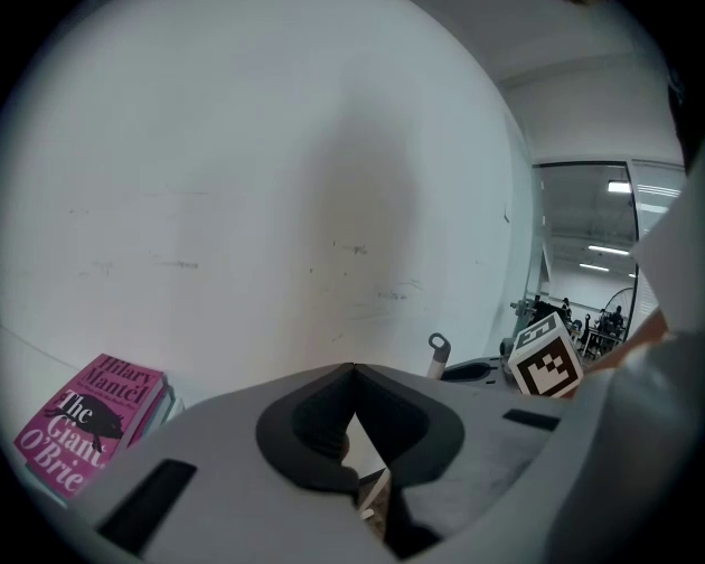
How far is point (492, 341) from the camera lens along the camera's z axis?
0.79 metres

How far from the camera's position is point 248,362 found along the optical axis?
0.818 feet

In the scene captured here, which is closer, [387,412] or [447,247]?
[387,412]

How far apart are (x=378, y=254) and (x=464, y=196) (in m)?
0.38

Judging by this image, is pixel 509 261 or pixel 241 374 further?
pixel 509 261

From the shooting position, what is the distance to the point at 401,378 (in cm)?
8.3

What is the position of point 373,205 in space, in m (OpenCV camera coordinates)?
(0.039, -0.144, 0.300)

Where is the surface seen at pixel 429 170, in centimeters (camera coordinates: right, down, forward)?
(18.6, -27.3, 34.7)

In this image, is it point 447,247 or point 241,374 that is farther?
point 447,247

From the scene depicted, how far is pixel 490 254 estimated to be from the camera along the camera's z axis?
1.868ft

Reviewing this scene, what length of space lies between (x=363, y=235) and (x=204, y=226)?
0.840 ft

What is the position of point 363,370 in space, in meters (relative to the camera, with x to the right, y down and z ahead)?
(0.006, 0.054, 0.095)

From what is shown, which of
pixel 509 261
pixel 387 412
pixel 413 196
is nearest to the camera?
pixel 387 412

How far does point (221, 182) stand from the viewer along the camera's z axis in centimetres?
18.6

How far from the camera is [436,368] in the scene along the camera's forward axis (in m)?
0.21

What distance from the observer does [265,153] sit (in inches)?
8.03

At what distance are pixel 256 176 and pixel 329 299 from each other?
0.23 meters

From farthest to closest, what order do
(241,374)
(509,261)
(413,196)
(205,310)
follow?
(509,261) > (413,196) > (241,374) > (205,310)

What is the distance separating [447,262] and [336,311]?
33.6 centimetres

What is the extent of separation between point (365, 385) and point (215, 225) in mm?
269

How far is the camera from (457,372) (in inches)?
8.63

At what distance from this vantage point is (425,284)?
40.5 centimetres
